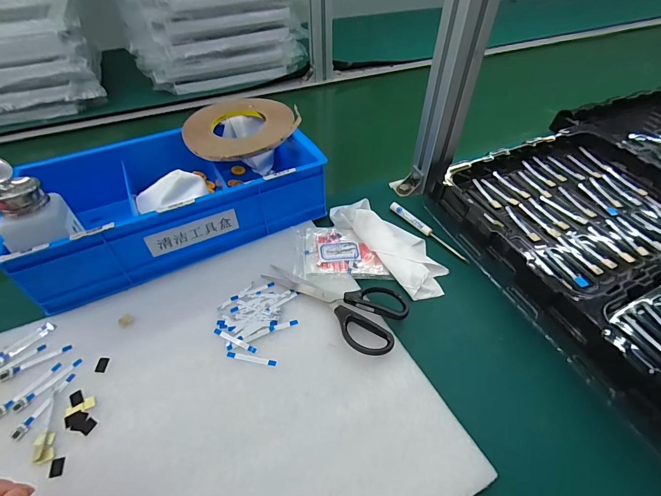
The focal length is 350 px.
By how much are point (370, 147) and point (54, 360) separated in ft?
2.596

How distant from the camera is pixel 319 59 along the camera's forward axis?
2.547ft

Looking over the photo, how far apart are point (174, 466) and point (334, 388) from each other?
0.472 feet

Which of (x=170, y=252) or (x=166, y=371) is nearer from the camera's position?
(x=166, y=371)

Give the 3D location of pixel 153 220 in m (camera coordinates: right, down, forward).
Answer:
(-0.184, -0.028, 0.363)

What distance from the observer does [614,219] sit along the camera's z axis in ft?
1.472

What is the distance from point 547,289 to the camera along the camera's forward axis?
1.158ft

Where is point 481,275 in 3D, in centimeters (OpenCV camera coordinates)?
(17.9, 3.3, 41.5)

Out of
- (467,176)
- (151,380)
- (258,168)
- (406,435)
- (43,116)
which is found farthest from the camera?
(43,116)

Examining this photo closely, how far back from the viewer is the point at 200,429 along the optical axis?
301 mm

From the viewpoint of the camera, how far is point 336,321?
36.1 cm

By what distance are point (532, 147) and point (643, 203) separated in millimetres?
158

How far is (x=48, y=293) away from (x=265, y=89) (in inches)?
24.95

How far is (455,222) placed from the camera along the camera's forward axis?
0.452 metres

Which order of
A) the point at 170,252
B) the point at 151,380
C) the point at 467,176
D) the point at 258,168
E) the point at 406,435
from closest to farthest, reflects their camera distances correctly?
the point at 406,435 → the point at 151,380 → the point at 170,252 → the point at 467,176 → the point at 258,168

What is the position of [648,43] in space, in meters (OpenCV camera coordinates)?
(0.903, -0.578, 0.992)

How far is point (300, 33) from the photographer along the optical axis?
2.592 feet

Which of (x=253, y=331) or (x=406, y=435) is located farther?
(x=253, y=331)

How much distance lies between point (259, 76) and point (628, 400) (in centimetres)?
84.1

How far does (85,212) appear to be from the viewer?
470 millimetres

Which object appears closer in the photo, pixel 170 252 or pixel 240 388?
pixel 240 388

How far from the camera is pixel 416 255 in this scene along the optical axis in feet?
1.406

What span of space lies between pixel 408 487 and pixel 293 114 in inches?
18.01
